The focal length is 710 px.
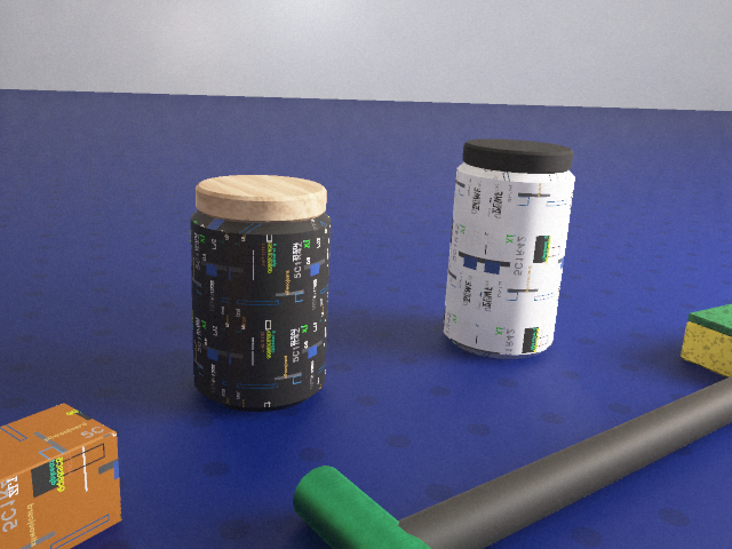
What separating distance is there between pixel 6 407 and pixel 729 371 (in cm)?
48.0

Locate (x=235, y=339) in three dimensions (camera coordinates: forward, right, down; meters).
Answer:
(0.411, -0.075, 0.037)

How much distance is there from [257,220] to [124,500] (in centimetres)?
15.8

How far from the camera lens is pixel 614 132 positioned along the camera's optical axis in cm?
249.4

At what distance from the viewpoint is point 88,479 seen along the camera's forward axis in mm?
305

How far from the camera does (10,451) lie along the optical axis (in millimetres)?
292

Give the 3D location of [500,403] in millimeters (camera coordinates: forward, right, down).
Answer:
(458, 86, 83)

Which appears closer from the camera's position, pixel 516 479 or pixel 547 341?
pixel 516 479

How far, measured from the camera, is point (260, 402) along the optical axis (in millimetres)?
422

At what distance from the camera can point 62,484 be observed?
29.5 cm

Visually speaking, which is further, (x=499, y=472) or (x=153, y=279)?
(x=153, y=279)

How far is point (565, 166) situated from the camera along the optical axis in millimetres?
495

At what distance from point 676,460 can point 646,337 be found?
0.197 m

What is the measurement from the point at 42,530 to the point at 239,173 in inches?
39.86

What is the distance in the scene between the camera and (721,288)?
72.9 centimetres

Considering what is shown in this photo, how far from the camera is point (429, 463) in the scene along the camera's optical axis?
15.16 inches

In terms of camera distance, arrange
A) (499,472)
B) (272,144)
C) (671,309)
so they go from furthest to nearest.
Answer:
1. (272,144)
2. (671,309)
3. (499,472)
